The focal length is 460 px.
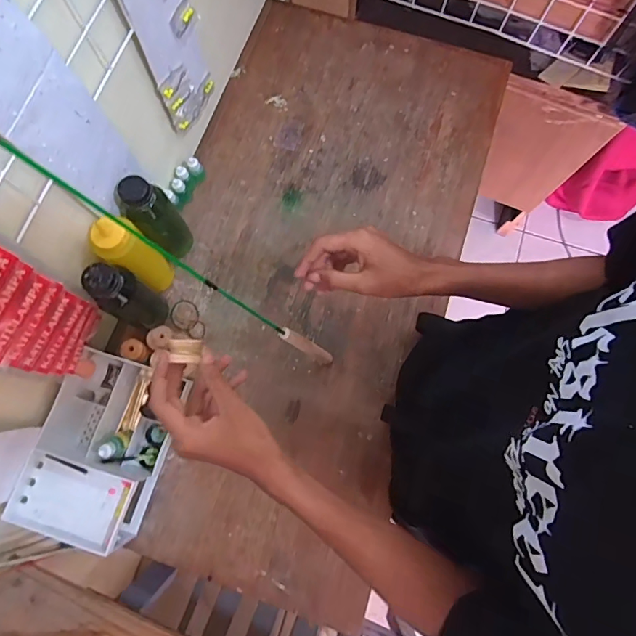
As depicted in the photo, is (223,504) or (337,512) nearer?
(337,512)

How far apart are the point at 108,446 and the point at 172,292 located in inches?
9.94

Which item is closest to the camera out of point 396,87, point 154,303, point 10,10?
point 10,10

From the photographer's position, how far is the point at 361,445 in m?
0.696

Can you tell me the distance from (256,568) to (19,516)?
1.037 ft

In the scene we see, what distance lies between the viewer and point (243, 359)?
28.52 inches

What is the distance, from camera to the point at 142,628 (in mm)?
575

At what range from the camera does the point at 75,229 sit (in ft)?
1.853

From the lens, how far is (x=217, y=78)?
707 mm

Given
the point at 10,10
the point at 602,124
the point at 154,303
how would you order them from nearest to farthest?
the point at 10,10, the point at 154,303, the point at 602,124

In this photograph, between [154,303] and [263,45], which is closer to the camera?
[154,303]

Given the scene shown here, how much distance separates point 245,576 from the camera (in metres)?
0.651

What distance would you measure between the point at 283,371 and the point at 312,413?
79 mm

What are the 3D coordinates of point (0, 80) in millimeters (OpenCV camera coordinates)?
(-262, -196, 364)

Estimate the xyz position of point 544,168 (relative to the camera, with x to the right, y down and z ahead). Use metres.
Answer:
(0.579, -0.382, 1.149)

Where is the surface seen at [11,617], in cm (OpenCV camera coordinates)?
(-37.4, 36.4, 57.3)

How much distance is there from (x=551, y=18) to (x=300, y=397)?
0.800 metres

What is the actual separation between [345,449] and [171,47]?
1.994 ft

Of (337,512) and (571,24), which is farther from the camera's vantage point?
(571,24)

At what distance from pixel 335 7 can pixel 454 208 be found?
0.560 meters

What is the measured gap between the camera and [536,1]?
2.541ft

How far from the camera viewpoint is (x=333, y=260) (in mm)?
523

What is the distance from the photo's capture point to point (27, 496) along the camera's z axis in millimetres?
599
